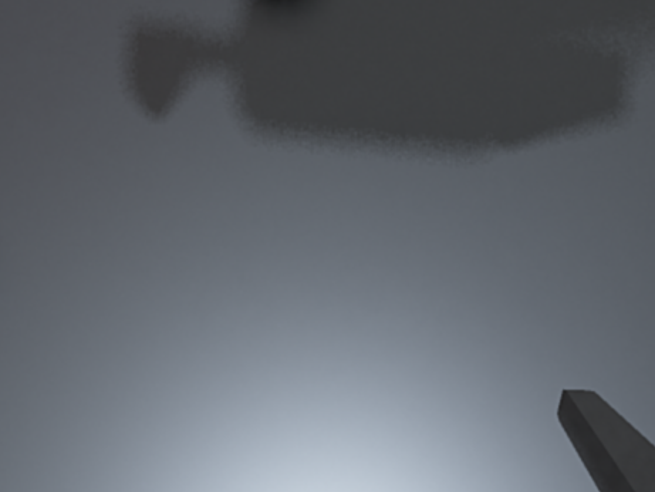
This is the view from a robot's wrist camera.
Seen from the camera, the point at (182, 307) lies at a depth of 9 in.
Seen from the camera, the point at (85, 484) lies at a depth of 9 in.
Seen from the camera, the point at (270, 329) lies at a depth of 9 in.
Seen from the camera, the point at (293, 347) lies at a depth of 9 in.
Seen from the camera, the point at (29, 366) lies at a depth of 9 in.
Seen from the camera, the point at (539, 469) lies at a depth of 9 in.
